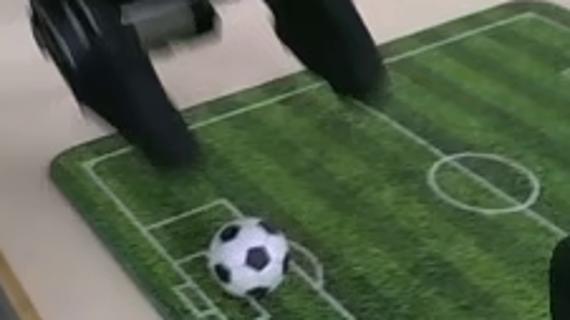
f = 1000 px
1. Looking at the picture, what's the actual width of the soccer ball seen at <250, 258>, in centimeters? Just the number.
2.2
